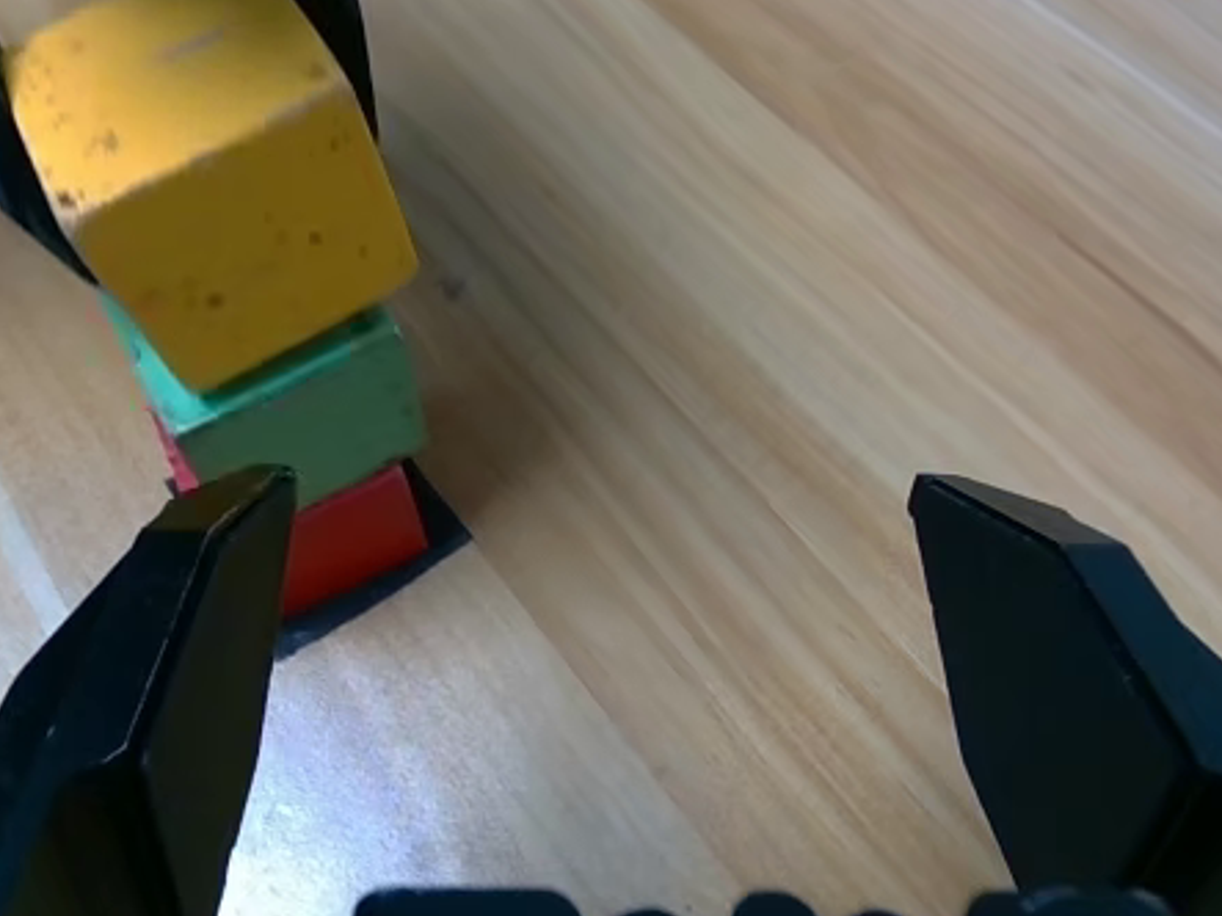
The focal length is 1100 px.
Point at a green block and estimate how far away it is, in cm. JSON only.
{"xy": [326, 412], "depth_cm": 18.4}
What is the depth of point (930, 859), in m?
0.205
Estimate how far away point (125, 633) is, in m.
0.091
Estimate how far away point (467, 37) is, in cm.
32.0
